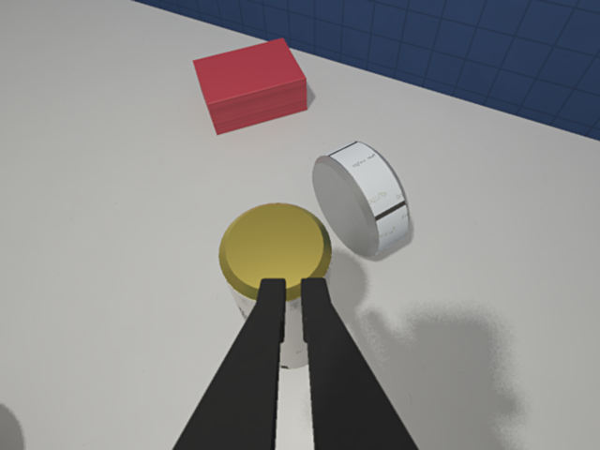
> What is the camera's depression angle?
about 58°
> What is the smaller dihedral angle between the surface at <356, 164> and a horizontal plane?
about 2°
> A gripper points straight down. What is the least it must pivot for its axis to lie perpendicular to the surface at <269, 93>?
about 89°
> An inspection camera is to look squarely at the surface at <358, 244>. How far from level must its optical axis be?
about 0°
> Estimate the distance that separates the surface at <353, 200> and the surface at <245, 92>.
about 17.8 cm
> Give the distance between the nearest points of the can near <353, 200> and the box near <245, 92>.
about 10.7 cm
